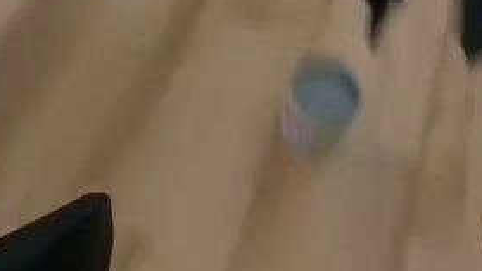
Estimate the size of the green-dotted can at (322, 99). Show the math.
Real size ≈ 8.8 cm
Edges: (299, 152), (339, 62)
Size in the image = √((339 − 299)² + (152 − 62)²) = 98 px
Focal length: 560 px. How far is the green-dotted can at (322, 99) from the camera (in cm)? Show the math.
Depth = focal length × real size / size in the image = 560 × 8.8 / 98 = 50.3 cm
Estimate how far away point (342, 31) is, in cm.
60.1
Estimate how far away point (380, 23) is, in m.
0.385
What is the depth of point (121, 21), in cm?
55.1
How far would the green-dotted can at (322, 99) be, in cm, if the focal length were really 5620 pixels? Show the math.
Depth = focal length × real size / size in the image = 5620 × 8.8 / 98 = 504.7 cm
